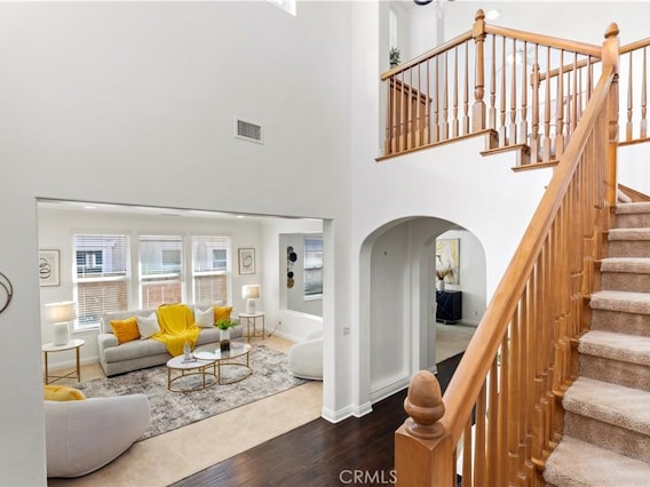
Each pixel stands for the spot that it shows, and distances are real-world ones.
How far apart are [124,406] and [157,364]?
2.77 meters

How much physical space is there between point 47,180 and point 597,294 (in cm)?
317

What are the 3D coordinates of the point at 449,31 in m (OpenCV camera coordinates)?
(2.03, -3.46, 5.65)

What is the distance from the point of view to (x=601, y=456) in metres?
1.24

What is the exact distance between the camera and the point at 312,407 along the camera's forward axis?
4425mm

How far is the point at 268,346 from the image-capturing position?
7045 millimetres

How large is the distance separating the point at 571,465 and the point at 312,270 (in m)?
7.57

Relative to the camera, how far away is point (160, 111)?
268 cm

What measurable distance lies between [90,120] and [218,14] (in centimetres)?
142

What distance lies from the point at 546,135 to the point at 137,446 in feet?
15.3

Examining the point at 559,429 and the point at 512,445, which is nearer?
the point at 512,445

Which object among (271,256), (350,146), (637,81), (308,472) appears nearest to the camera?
(308,472)

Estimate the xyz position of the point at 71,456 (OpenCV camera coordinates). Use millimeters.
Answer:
(-2183, 1845, 3141)

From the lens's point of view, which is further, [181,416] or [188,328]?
[188,328]

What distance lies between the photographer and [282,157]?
3.46 m

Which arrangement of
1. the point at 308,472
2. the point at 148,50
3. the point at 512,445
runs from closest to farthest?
the point at 512,445 < the point at 148,50 < the point at 308,472

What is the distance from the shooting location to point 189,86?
2.82m

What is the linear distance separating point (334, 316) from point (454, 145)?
221 cm

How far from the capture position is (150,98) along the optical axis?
103 inches

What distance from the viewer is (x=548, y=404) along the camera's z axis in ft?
4.33

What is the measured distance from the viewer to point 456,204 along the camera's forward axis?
303 centimetres

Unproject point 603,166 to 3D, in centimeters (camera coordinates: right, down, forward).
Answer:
(166, -46, 201)

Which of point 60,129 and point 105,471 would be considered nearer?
point 60,129
